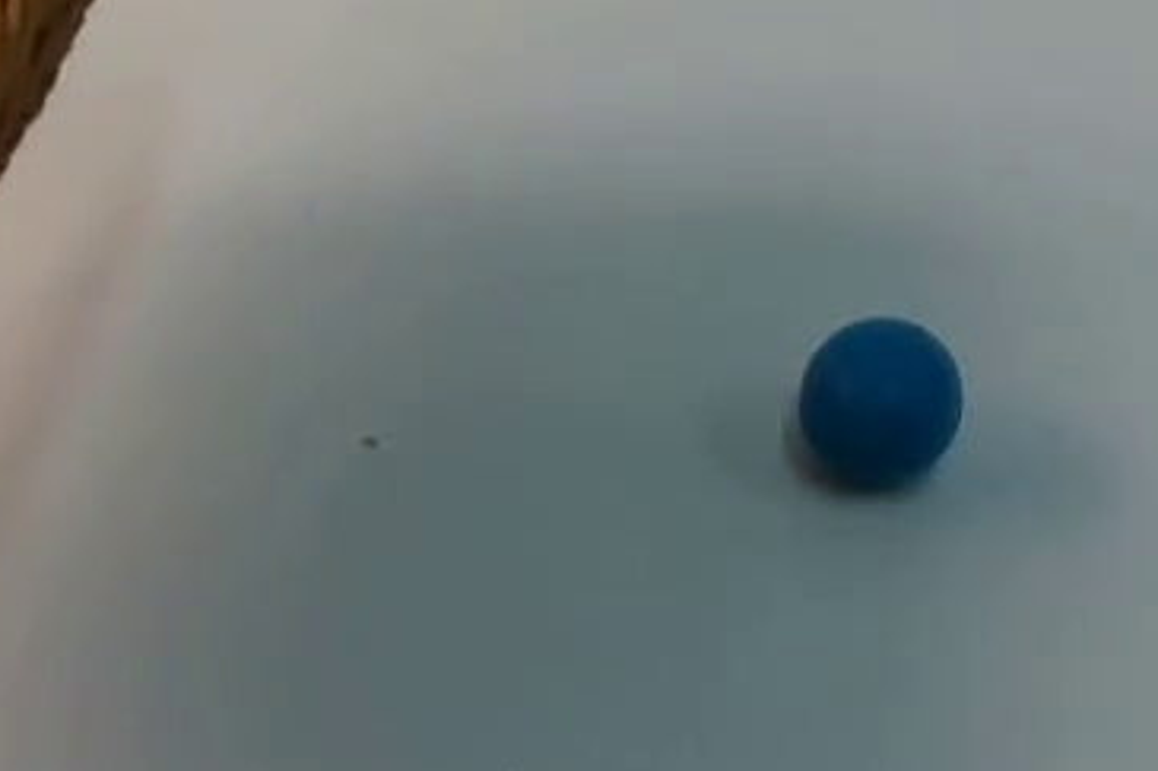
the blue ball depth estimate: 19.5 inches
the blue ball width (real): 1.7 inches
